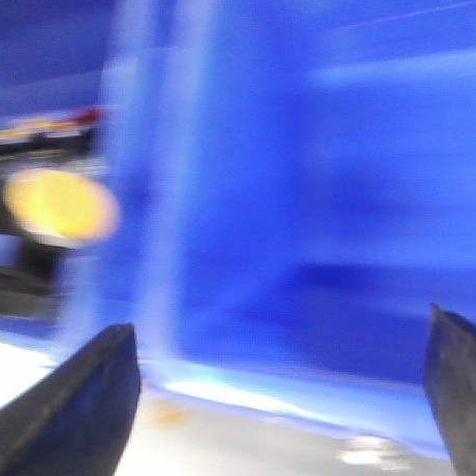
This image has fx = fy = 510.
Prompt: So is the blurred yellow button left of the fingers, or right of them? Tell me briefly.
Response: Confirmed: left.

Prompt: Would moving the gripper 24 cm in its pointing direction leave it still before the blurred yellow button? (yes/no)
Response: No

